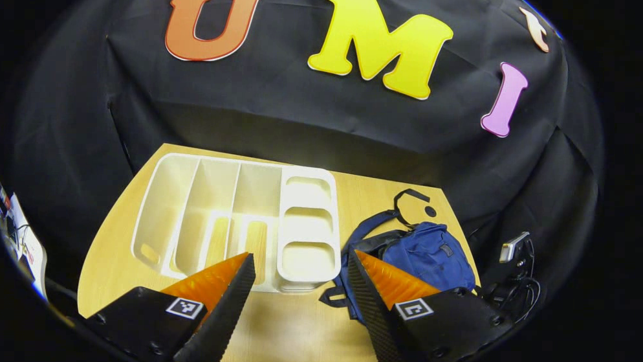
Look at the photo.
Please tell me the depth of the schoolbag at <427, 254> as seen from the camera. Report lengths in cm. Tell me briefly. About 42.4 cm.
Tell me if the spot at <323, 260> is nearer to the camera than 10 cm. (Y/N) N.
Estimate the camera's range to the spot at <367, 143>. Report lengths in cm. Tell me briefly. 61.0 cm.
